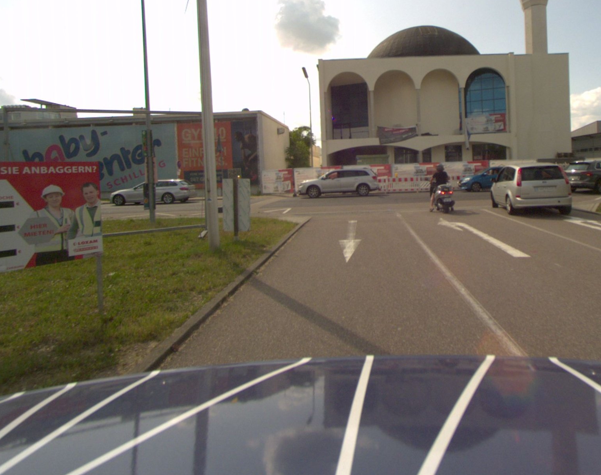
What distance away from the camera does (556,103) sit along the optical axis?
27.5 m

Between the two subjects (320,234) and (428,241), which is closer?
(428,241)

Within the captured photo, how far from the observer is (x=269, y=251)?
7.83 m

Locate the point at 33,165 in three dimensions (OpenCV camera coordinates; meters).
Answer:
(-23.40, -6.90, 37.17)

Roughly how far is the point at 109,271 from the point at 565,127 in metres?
36.0

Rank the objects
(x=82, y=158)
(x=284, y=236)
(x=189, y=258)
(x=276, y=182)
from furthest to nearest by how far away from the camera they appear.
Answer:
(x=82, y=158)
(x=276, y=182)
(x=284, y=236)
(x=189, y=258)

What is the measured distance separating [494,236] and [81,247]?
24.7ft

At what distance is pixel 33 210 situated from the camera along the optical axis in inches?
157

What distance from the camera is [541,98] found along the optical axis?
1081 inches

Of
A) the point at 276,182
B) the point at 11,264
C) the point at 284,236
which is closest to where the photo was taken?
the point at 11,264

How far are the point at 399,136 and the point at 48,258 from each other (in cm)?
3031

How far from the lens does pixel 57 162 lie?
3678 centimetres

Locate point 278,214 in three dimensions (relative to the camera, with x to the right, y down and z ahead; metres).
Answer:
(-0.77, -1.04, 15.81)

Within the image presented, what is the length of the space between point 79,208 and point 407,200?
15.6 meters

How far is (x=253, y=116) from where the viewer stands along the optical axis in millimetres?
32396

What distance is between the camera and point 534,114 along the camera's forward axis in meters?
28.1

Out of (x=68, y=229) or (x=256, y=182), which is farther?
(x=256, y=182)

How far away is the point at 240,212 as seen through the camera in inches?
306

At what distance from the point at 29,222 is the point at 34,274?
0.50 metres

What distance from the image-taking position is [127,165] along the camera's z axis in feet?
117

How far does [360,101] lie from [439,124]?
9.18m

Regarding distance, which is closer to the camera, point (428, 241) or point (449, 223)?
point (428, 241)

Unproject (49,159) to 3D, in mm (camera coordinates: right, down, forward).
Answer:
(-22007, -7406, 36784)
